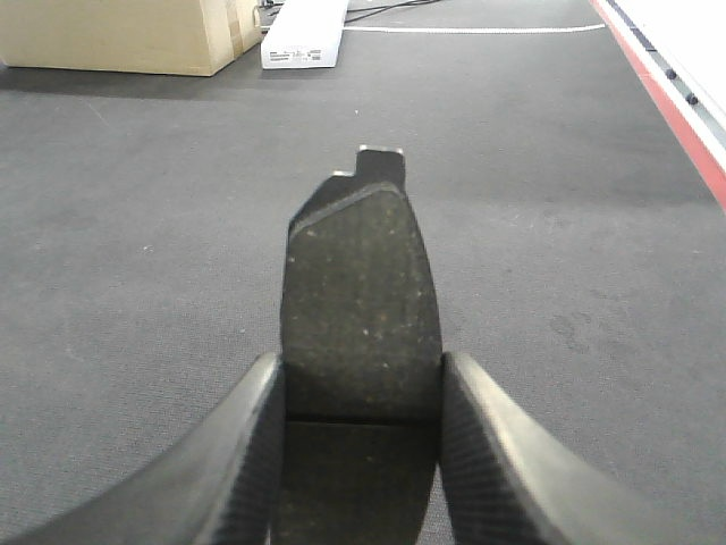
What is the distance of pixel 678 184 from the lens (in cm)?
65.8

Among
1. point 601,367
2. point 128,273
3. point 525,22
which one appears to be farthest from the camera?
point 525,22

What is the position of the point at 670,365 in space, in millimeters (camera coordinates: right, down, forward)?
(237, 85, 435)

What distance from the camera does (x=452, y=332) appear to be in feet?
1.550

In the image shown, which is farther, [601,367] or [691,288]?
[691,288]

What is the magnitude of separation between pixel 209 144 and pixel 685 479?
0.681 m

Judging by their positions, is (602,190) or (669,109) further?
(669,109)

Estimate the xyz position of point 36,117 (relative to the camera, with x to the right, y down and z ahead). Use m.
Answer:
(-0.526, -0.223, 0.912)

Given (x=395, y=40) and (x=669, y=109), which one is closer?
(x=669, y=109)

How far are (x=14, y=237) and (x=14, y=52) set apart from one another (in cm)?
67.0

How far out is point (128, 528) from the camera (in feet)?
0.210

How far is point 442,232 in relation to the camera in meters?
0.597

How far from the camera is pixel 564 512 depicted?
69 mm

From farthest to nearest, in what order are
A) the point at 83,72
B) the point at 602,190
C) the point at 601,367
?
the point at 83,72, the point at 602,190, the point at 601,367

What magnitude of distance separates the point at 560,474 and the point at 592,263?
0.504 meters

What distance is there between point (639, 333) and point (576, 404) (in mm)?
101

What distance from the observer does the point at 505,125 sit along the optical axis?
0.814 m

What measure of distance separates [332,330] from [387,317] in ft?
0.040

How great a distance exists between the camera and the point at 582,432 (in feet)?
1.278

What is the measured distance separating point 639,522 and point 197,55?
3.530 ft

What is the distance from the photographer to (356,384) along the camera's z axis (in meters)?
0.119

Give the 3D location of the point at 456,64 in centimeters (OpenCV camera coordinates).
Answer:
(17.4, -35.4, 104.2)

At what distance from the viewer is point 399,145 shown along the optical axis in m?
0.775
